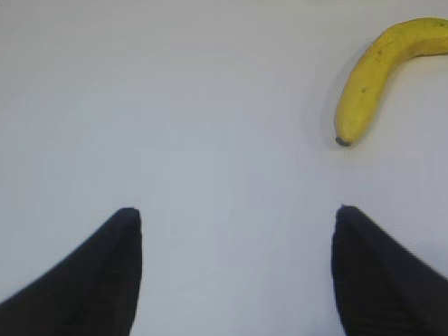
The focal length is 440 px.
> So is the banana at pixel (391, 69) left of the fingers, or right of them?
Looks like right.
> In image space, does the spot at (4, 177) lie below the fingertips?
No.
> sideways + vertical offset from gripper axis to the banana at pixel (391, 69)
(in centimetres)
The gripper should go 15.0 centimetres right and 3.2 centimetres down.
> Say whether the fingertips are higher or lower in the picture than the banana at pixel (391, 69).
The fingertips are lower in the picture.
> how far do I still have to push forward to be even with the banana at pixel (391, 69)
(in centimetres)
Looks like 31.2 centimetres.
